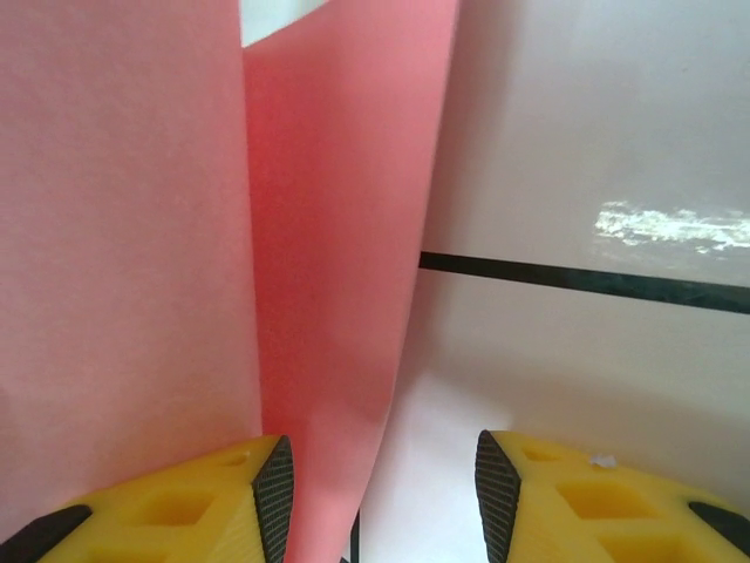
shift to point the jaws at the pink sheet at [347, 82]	left by 0.008 meters, then up by 0.067 meters
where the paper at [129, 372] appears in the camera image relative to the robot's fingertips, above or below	above
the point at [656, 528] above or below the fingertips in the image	below
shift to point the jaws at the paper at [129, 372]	left by 0.042 meters, then up by 0.027 meters
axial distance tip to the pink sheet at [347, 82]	0.044 meters
